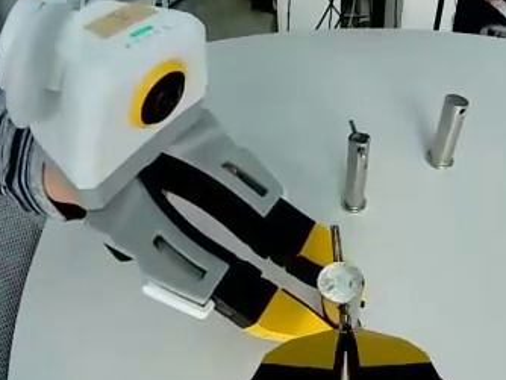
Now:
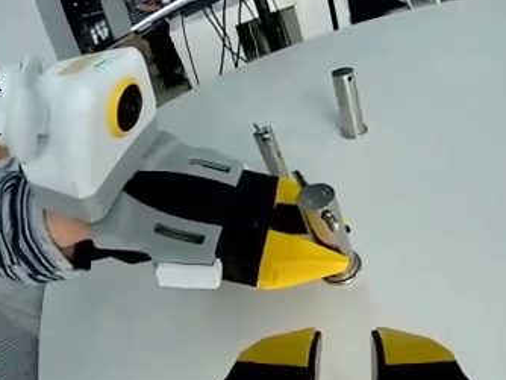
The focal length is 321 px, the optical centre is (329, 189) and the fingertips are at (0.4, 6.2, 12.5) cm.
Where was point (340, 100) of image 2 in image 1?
[441, 126]
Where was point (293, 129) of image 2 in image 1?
[382, 131]
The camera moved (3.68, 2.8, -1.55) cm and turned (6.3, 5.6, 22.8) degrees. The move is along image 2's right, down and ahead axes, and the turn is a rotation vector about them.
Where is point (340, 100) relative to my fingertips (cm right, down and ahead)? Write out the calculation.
Same point in image 1: (441, 126)
Lens distortion: too large to triangulate
Depth by eye ≈ 27.5 cm
Right of the camera ≈ 1.0 cm
Down from the camera ≈ -7.8 cm
From the fingertips = (right, down, depth) − fingertips = (1.0, -7.8, 27.5) − (0.4, 6.2, 12.5) = (0.6, -14.0, 15.0) cm
Is that point where the fingertips would close? no
